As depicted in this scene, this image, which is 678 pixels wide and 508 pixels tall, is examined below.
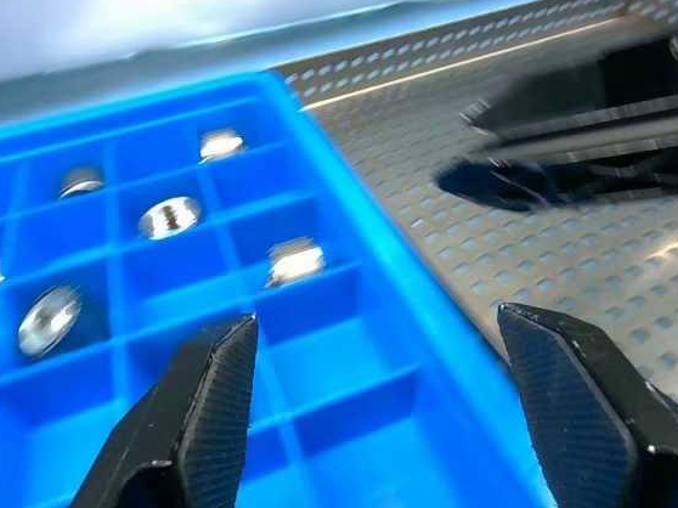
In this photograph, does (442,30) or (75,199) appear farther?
(442,30)

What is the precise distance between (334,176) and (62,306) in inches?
5.22

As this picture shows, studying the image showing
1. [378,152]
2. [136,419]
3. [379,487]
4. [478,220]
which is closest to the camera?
[136,419]

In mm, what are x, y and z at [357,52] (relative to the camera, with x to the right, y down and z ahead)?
(21, -221, 526)

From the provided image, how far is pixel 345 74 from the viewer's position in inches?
20.94

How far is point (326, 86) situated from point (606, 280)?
13.83 inches

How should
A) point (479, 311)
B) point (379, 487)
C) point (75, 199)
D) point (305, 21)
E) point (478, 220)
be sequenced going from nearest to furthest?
point (379, 487)
point (75, 199)
point (479, 311)
point (478, 220)
point (305, 21)

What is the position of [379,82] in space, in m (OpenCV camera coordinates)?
(0.046, -0.196, 0.547)

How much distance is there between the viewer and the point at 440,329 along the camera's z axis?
16.3 centimetres

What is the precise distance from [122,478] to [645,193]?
0.140 metres

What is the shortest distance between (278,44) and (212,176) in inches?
13.04

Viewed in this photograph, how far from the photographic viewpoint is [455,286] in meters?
0.319

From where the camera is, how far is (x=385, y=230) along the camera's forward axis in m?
0.198

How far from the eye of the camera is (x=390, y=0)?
0.569 meters

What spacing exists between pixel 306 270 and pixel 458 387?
4.22 inches

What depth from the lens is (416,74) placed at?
557 mm

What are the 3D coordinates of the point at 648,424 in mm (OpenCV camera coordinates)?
(41, 23, 63)

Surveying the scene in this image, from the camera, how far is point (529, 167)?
139mm

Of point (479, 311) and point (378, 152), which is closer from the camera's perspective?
point (479, 311)

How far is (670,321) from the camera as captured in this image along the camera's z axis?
0.950ft

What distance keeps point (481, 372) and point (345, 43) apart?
1.518 ft

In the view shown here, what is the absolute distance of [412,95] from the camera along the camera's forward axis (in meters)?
0.523

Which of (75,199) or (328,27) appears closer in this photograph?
(75,199)
